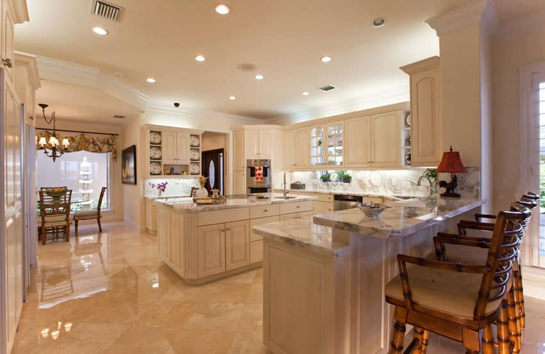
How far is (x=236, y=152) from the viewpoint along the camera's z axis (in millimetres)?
7008

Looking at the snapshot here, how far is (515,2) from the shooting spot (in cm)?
256

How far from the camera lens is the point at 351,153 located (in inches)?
214

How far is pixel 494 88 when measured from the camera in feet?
10.0

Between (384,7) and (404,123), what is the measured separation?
2550 millimetres

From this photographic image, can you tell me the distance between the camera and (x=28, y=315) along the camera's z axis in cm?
245

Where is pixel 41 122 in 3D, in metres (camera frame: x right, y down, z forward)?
(-5.44, -1.29, 6.36)

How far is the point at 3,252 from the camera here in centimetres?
158

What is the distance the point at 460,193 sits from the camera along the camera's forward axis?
8.83 ft

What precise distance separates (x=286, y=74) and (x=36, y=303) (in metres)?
4.17

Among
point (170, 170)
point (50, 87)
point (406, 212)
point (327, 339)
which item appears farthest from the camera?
point (170, 170)

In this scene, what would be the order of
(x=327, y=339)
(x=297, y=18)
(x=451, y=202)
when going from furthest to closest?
(x=297, y=18) > (x=451, y=202) > (x=327, y=339)

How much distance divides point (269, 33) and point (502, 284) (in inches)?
117

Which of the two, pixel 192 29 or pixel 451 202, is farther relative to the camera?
pixel 192 29

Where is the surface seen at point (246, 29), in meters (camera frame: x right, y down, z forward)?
(-0.28, -1.60, 2.94)

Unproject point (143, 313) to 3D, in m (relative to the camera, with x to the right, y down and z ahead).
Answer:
(-1.18, 1.25, 2.48)

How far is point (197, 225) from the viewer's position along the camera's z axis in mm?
2998

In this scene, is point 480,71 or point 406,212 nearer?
point 406,212

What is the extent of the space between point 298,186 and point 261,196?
7.87 ft

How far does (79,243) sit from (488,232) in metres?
6.12

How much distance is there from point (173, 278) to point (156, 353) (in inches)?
55.0

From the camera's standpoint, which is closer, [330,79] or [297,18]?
[297,18]

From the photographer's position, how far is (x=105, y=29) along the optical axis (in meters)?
2.89
